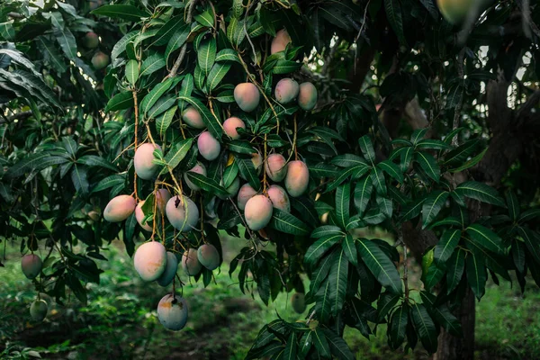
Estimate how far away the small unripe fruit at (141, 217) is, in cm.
111.7
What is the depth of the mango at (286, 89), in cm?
121.8
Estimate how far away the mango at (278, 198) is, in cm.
118.6
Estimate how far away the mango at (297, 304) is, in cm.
254.5
